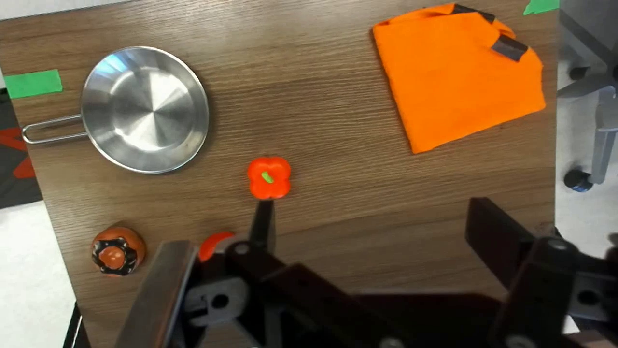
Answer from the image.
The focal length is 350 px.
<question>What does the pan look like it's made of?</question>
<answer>Shiny metal, perhaps stainless steel</answer>
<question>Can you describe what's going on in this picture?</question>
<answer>A wood-grain table is seen from above, with a small silver pan, a folded orange cloth and a few small red and orange objects on it. Dark gripper parts reach in along the bottom, and pieces of green tape are stuck near the table's corners. Part of a wheeled chair base shows on the floor at the right.</answer>
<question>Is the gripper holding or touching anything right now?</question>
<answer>It doesn't appear to be holding anything, though one finger's tip is very close to a red, pepper-like object and may be touching it.</answer>
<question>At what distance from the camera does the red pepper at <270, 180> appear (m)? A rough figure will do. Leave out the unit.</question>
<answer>0.37</answer>
